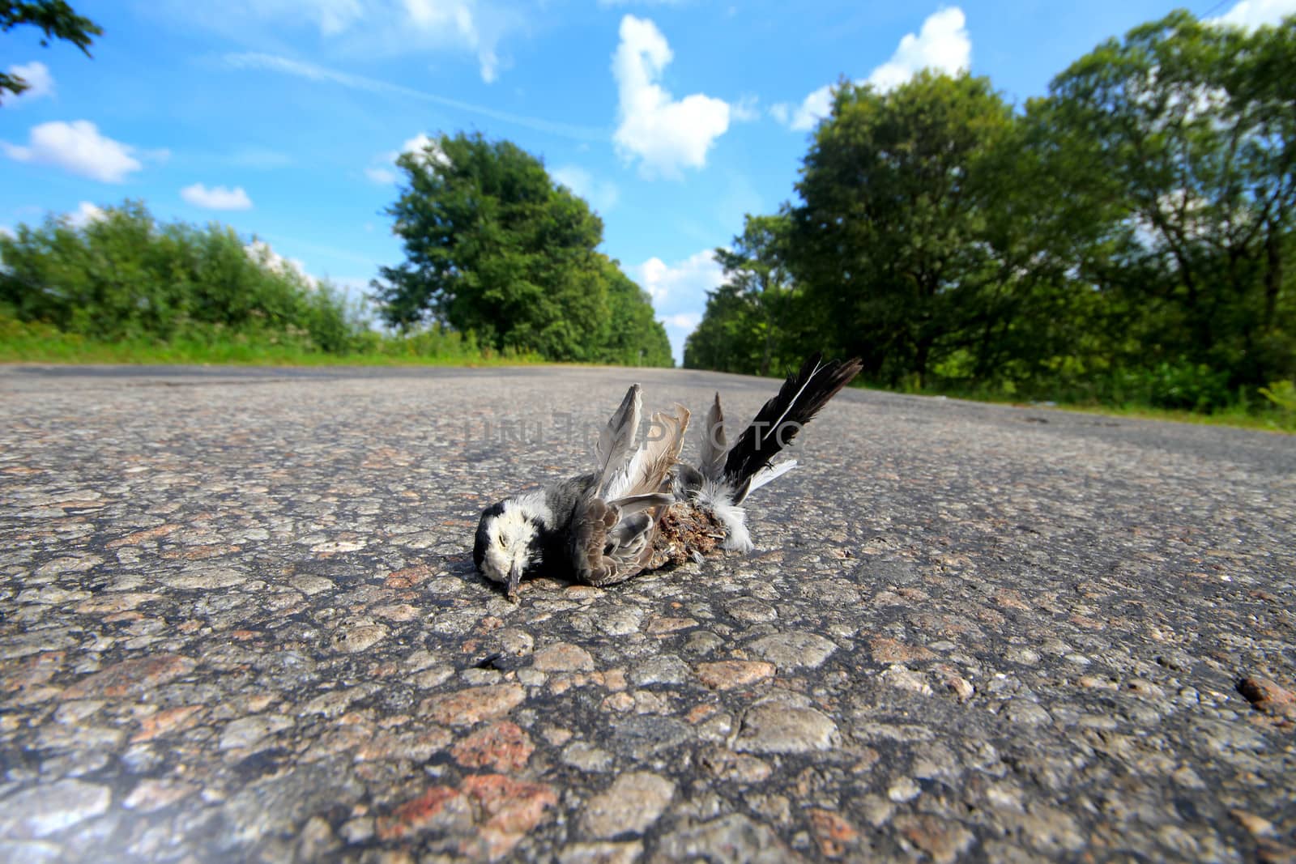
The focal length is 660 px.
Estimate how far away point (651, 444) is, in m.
0.260
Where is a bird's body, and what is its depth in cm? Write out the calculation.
Location: (652, 492)
Opposite edges: (483, 572), (857, 373)
Span in the image = √((857 − 483)² + (572 − 373)²) = 424 px
True span ≈ 16.0 cm
Distance = focal length × true span ÷ span in the image = 660 × 16.0 ÷ 424 = 24.9 cm
